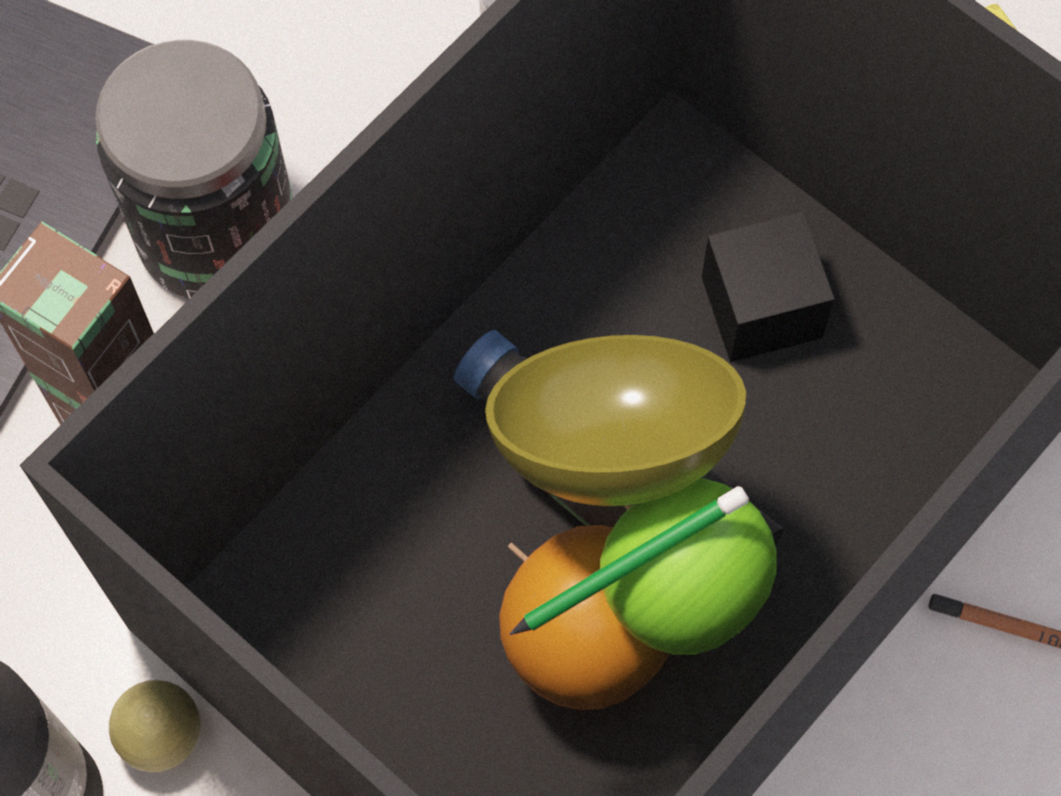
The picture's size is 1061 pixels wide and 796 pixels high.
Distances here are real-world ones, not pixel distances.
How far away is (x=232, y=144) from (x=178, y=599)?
25.1 centimetres

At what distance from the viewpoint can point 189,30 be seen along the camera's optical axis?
1099 mm

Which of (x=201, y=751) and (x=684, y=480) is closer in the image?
(x=684, y=480)

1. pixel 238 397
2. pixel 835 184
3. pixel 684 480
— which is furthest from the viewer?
pixel 835 184

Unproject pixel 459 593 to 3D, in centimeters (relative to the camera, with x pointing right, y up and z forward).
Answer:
(-3.2, -8.8, 98.8)

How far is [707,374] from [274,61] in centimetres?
32.8

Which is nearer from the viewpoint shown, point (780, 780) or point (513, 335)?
point (780, 780)

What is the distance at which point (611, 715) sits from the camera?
0.967 meters

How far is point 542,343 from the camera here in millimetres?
1033

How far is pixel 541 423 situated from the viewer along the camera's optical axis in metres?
0.893

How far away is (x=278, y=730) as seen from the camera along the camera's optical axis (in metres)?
0.836

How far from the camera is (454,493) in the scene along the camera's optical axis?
1005 mm

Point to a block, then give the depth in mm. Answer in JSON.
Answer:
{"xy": [767, 287], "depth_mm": 993}

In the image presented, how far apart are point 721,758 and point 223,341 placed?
0.826 feet

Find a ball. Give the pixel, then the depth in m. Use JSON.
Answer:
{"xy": [154, 725], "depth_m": 0.930}

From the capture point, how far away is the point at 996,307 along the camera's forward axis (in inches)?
39.78

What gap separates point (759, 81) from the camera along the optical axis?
1.010 meters

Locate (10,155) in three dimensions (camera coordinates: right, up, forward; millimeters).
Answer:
(-253, 118, 1060)

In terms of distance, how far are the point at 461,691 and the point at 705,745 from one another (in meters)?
0.110
